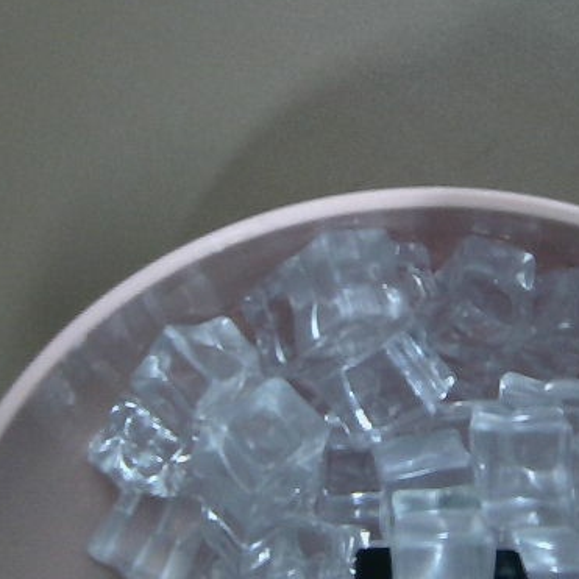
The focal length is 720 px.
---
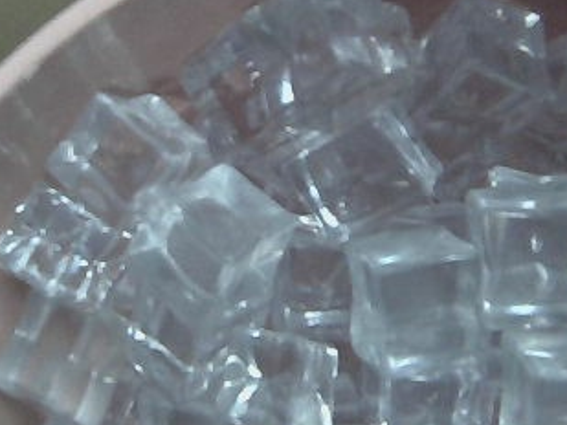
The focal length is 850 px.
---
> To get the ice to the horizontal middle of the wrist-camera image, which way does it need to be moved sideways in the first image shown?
right
